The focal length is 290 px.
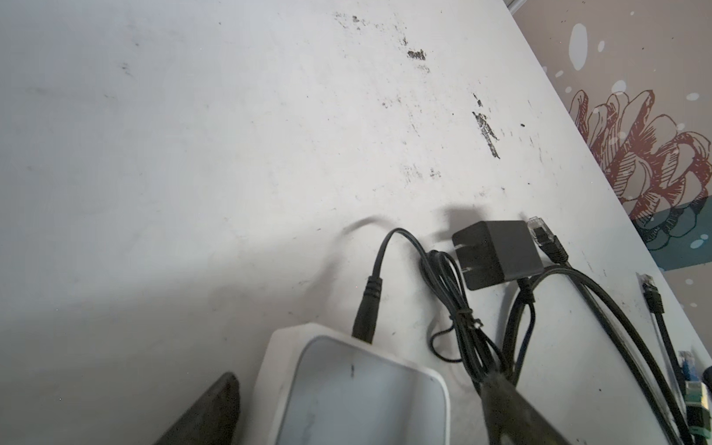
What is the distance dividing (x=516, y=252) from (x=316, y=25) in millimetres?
185

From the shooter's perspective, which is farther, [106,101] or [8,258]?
[106,101]

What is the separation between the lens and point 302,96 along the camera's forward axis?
0.163m

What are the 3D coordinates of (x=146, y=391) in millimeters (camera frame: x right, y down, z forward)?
(-62, 47, 89)

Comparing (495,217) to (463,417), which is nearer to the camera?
(463,417)

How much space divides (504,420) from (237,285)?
0.094m

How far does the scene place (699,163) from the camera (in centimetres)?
41.0

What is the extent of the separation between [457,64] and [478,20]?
0.139 m

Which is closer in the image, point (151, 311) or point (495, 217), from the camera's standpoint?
point (151, 311)

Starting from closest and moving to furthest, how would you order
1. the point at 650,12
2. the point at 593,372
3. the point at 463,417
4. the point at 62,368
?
the point at 62,368 → the point at 463,417 → the point at 593,372 → the point at 650,12

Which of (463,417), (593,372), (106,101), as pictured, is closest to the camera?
(106,101)

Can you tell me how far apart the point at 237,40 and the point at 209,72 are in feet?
0.092

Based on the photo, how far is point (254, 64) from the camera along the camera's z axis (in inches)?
6.02

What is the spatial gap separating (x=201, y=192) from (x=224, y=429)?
76 mm

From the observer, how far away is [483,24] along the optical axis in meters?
0.380

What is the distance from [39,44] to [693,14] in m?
0.656

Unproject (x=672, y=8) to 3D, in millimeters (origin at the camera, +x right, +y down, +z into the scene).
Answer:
(434, -275, 393)

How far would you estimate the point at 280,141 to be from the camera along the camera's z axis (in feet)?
0.476

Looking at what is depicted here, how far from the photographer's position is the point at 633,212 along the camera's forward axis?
477 millimetres

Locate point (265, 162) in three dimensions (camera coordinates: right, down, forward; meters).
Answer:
(-0.042, -0.026, 0.136)

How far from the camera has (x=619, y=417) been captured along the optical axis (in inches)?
8.70

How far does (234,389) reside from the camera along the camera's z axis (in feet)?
0.303

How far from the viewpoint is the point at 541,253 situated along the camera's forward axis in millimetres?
244
